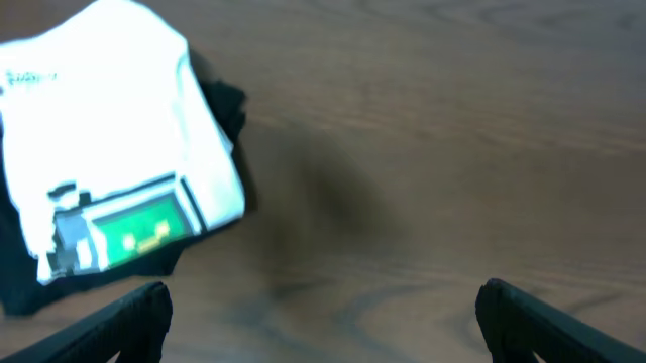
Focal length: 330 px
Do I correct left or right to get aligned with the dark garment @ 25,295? left
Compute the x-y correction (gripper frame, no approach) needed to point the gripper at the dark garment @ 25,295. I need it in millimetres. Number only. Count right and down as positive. -267, 147
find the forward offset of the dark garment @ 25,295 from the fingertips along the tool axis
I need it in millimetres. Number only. 145
